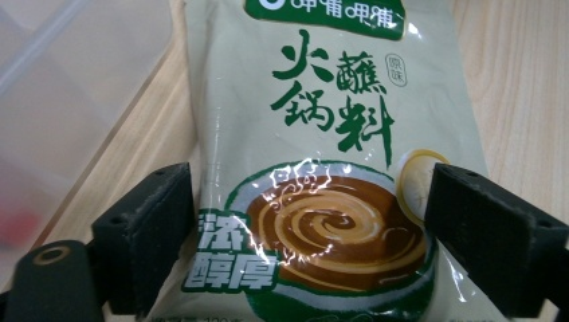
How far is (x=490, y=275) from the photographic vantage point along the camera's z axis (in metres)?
0.067

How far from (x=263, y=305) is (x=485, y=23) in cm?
16.7

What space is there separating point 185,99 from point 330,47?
0.211 feet

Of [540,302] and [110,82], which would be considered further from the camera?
[110,82]

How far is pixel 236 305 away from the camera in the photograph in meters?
0.075

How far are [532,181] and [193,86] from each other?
142mm

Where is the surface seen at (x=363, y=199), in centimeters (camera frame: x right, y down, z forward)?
(2.5, 1.2, 9.2)

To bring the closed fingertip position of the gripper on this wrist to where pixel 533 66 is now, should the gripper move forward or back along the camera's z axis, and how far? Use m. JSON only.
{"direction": "forward", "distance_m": 0.026}

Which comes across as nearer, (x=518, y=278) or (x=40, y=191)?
(x=518, y=278)

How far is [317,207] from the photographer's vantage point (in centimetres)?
8.8

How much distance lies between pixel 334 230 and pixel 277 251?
0.019 metres

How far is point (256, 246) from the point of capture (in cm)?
7.9

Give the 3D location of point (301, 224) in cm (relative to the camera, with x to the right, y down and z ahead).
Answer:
(0.5, 1.9, 8.5)

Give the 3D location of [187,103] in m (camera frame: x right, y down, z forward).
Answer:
(-0.039, -0.023, 0.117)

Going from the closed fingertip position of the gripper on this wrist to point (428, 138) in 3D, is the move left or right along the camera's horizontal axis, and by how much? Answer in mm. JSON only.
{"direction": "right", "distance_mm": 45}

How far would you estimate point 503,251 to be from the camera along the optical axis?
63mm

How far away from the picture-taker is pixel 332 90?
114mm

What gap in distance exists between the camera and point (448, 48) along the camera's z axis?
0.446 feet

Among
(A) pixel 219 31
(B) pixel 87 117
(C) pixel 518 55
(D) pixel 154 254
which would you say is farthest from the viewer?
(C) pixel 518 55

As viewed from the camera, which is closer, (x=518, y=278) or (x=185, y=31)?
(x=518, y=278)

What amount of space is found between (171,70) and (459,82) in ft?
0.415

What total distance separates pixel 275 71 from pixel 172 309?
0.086 metres

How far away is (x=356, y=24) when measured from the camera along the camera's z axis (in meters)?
0.130

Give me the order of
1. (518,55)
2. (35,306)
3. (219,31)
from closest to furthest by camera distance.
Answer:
(35,306), (219,31), (518,55)

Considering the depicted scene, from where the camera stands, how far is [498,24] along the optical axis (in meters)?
0.147

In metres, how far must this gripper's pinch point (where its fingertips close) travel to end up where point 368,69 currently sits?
0.052

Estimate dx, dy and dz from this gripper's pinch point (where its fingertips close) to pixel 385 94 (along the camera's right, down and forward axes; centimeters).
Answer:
(3.1, -3.3, 0.5)
